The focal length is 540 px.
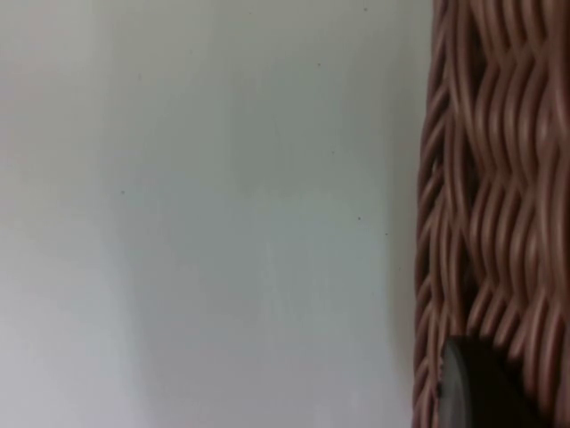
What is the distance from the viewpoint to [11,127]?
0.190 m

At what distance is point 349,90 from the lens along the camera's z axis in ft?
0.740

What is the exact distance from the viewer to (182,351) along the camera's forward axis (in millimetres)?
222

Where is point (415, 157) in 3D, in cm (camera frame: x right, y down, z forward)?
(5.5, -2.9, 23.7)

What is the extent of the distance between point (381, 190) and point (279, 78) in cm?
6.5

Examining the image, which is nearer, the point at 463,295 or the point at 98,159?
the point at 463,295

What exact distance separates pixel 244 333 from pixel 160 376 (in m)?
0.037

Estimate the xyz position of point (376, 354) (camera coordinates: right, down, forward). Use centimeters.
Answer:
(4.0, 6.0, 25.0)

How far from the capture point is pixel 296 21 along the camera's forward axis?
0.703 ft

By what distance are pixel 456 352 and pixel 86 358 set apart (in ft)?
0.471

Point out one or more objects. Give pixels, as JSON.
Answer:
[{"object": "woven wall", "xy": [490, 196]}]

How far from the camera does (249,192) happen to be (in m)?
0.220

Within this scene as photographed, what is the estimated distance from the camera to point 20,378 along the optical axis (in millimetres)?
205

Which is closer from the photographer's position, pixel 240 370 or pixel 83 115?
pixel 83 115

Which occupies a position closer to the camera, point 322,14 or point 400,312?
point 322,14

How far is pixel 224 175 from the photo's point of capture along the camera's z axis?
0.707ft

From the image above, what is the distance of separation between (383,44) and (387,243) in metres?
0.085

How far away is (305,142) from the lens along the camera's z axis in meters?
0.224
